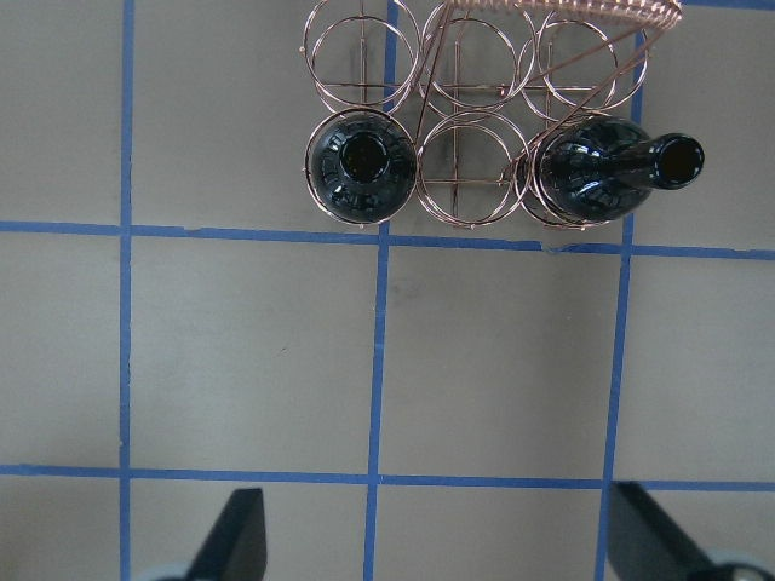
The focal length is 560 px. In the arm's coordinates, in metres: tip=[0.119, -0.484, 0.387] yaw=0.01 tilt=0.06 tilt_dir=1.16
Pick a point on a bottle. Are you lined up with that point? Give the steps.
Bottle: at (598, 166)
Going straight down, the gripper lands at: (394, 336)
Offset right in the image ≈ 0.126 m
Offset up in the image ≈ 0.129 m
Image right, in the arm's axes = (cos(yaw), sin(yaw)) = (cos(0.01), sin(0.01)) = (1.000, 0.010)
Image up, in the arm's axes = (-sin(yaw), cos(yaw)) = (-0.010, 1.000)
Move = offset right × image right + offset up × image up = 0.126 × (1.000, 0.010) + 0.129 × (-0.010, 1.000) = (0.125, 0.130) m
New position = tip + move = (0.119, -0.484) + (0.125, 0.130) = (0.244, -0.354) m
Length of the move = √(0.125² + 0.130²) = 0.180 m
Lined up (within 0.02 m)? 0.180 ≥ 0.02, so no
